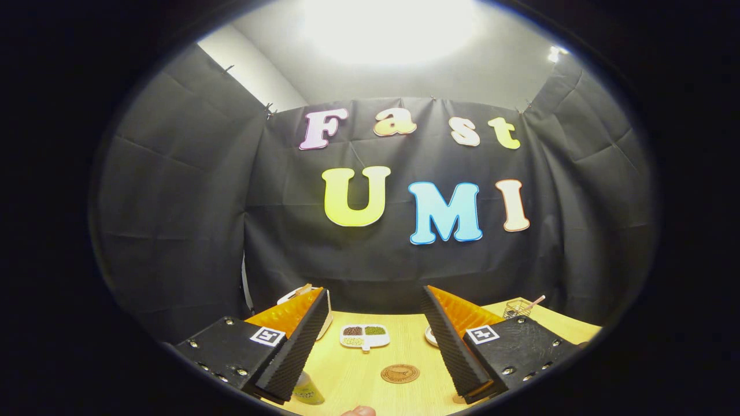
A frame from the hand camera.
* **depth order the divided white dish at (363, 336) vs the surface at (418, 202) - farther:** The surface at (418, 202)
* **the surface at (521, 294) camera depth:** 66.6 centimeters
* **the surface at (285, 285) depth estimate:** 74.6 centimeters
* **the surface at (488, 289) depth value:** 68.9 centimeters
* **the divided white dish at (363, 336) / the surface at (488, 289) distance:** 58.8 centimeters
